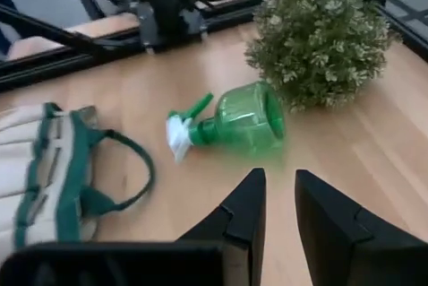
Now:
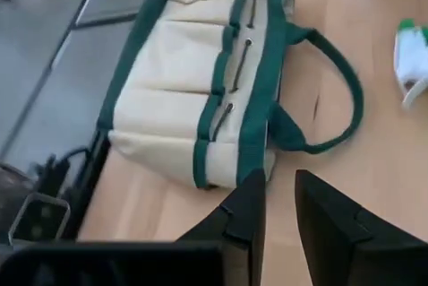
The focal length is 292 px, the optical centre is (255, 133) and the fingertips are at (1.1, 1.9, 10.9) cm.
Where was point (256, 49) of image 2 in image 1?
[65, 152]
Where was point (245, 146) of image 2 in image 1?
[62, 219]
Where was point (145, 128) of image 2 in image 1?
out of view
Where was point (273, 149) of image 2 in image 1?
[92, 218]
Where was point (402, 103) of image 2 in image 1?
[175, 160]
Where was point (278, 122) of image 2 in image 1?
[88, 196]
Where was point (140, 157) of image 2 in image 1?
out of view
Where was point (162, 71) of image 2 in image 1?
out of view
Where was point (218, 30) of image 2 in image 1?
[28, 145]
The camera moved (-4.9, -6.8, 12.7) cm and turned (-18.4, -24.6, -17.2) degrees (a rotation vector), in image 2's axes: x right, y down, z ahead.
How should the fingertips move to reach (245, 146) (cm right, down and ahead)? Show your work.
In image 1: (62, 219)
Lens distortion: small
With the camera's turn undone = (62, 219) rotated by (18.4, 24.6, 17.2) degrees = (210, 84)
Disparity in y = 84 - 146 = -62 px
Pixels from centre = 84 - 133 = -49 px
Depth = (focal length * move down - pixels from centre * move ahead) / disparity = (292 * (-6.8) - (-49) * 12.7) / (-62) = (-1985.6 - (-622.3)) / (-62) = -1363.3 / (-62) = 22.0 cm
Right of the camera = (x - centre x) * depth / focal length = (245 - 255) * 22.0 / 292 = -0.8 cm
Down from the camera = (y - centre y) * depth / focal length = (146 - 133) * 22.0 / 292 = 1.0 cm
Offset = (right, down, depth) - fingertips = (-0.8, 1.0, 22.0) - (1.1, 1.9, 10.9) = (-1.9, -0.9, 11.1) cm
If I closed now, would that point be between the fingertips? no
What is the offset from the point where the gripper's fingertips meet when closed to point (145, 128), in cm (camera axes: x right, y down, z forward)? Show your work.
In image 1: out of view, so can't triangulate
Estimated depth: about 23.3 cm
Right of the camera = (x - centre x) * depth / focal length = (145 - 255) * 23.3 / 292 = -8.8 cm
Down from the camera = (y - centre y) * depth / focal length = (128 - 133) * 23.3 / 292 = -0.4 cm
Offset = (right, down, depth) - fingertips = (-8.8, -0.4, 23.3) - (1.1, 1.9, 10.9) = (-9.9, -2.3, 12.4) cm
If I closed now, would that point be between the fingertips? no
